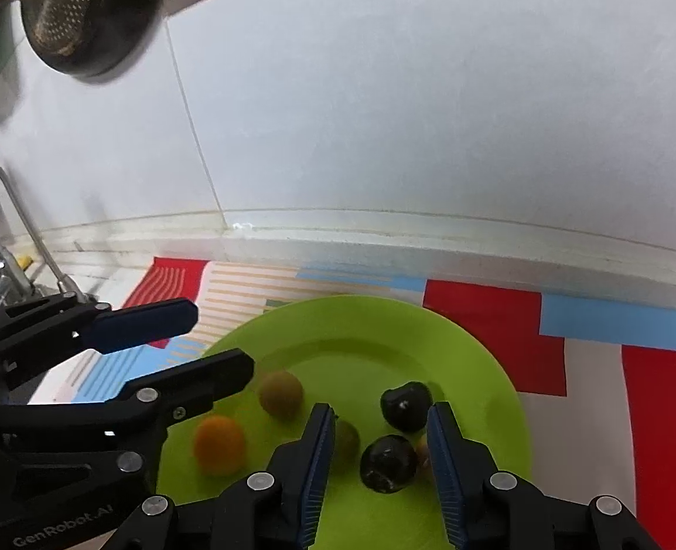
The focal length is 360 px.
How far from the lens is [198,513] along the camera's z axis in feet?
0.22

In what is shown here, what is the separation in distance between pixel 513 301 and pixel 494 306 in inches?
0.62

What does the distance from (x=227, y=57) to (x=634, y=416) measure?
0.37m

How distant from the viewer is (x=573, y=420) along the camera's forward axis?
17.0 cm

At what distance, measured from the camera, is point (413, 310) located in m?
0.24

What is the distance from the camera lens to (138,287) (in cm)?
34.3

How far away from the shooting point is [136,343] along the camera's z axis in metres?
0.14

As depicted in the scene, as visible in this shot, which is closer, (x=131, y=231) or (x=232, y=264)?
(x=232, y=264)

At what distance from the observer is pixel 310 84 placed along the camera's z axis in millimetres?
219

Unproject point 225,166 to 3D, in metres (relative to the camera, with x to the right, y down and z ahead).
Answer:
(-0.096, -0.092, 0.287)

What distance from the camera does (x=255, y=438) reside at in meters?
0.20

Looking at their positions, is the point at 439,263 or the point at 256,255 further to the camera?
the point at 256,255

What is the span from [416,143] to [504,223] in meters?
0.08

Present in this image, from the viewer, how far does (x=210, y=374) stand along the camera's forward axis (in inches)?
4.87

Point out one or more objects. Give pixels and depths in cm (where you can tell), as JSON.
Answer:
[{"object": "white tiled wall", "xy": [434, 118], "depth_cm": 20.7}, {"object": "tap", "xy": [13, 259]}, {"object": "dark round fruit", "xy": [389, 464], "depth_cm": 15.0}, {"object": "orange", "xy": [219, 445], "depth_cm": 17.1}]

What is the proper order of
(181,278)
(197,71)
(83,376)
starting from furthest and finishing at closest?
(181,278) > (83,376) > (197,71)

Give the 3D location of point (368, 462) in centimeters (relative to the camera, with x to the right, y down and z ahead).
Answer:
(1.3, 8.9, 15.6)

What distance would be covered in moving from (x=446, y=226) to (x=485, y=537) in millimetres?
221
